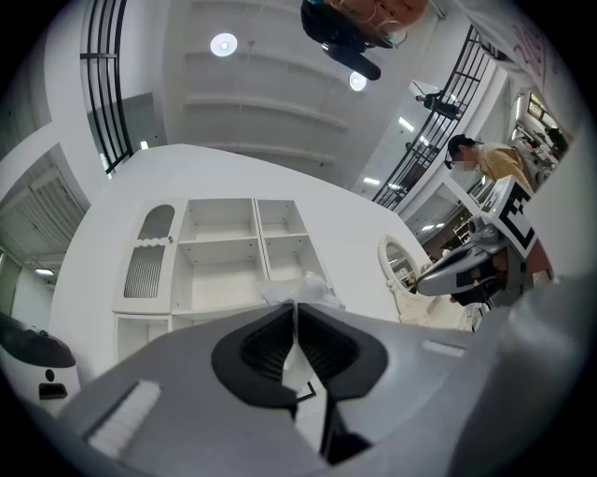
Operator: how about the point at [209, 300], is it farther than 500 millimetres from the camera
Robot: Yes.
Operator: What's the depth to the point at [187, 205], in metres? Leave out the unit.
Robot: 0.70
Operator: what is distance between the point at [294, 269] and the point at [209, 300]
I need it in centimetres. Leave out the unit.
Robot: 54
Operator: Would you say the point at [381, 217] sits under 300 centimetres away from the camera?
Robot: Yes.
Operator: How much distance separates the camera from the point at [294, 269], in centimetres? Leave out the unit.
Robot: 92
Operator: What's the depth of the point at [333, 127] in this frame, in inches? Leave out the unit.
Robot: 170
